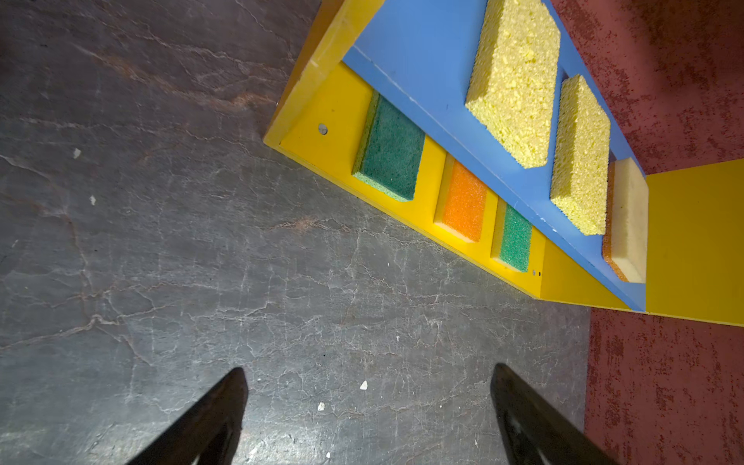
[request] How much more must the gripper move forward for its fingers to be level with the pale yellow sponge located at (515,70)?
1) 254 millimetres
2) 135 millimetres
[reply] 2
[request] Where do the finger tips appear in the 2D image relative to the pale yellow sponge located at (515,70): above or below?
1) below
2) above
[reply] 1
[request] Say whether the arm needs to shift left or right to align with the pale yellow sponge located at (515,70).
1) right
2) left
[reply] 1
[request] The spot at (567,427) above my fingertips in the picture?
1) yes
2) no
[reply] 2
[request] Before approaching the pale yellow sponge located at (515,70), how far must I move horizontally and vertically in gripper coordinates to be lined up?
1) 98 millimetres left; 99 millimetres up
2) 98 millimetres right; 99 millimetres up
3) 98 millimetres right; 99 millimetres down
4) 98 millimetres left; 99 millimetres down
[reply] 2
